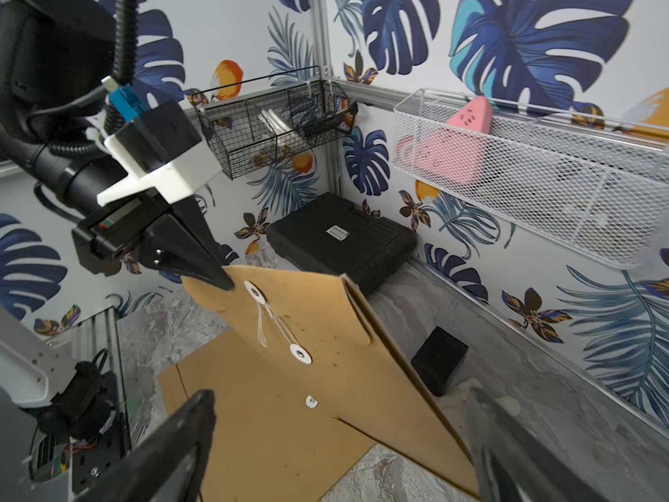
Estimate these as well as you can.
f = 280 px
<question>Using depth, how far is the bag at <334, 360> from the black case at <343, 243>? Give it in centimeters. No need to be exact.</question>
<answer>57 centimeters</answer>
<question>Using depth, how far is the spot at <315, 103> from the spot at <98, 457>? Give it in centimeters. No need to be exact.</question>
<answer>87 centimeters</answer>
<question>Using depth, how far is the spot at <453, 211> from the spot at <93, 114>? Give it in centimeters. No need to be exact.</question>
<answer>65 centimeters</answer>
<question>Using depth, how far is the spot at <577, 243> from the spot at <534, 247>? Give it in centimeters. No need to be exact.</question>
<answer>21 centimeters</answer>
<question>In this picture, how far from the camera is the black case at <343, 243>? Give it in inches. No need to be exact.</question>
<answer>30 inches</answer>
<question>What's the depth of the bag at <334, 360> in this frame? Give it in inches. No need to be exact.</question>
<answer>8 inches</answer>
